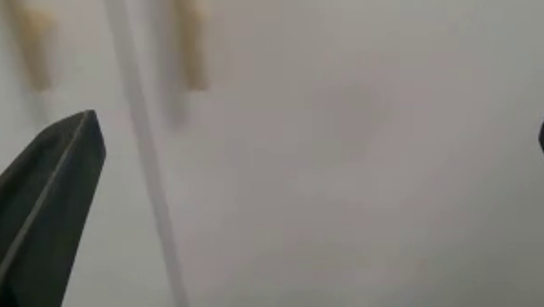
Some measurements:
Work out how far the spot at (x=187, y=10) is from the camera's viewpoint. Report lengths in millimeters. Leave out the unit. 287
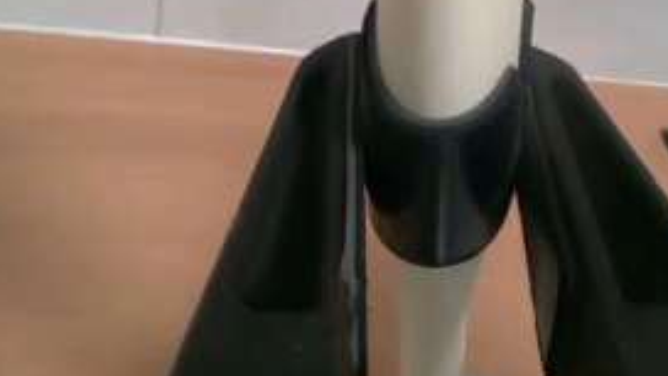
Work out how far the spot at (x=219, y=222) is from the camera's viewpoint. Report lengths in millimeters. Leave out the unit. 614
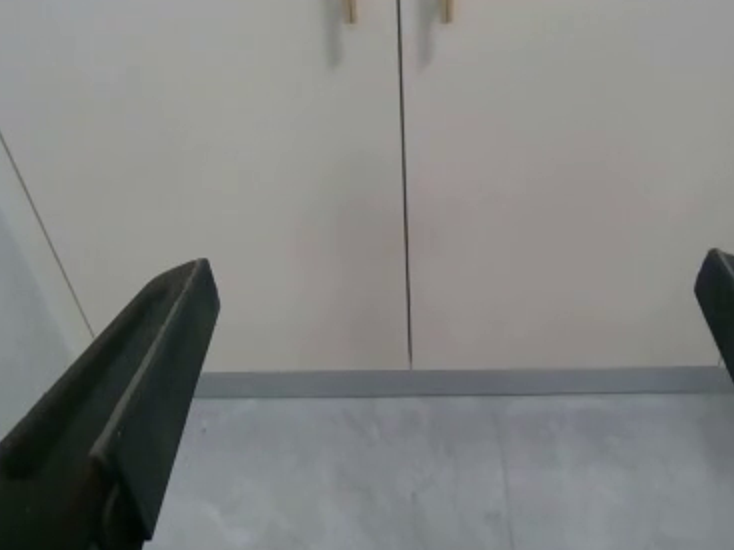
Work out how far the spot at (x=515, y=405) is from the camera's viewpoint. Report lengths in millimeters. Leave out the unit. 979
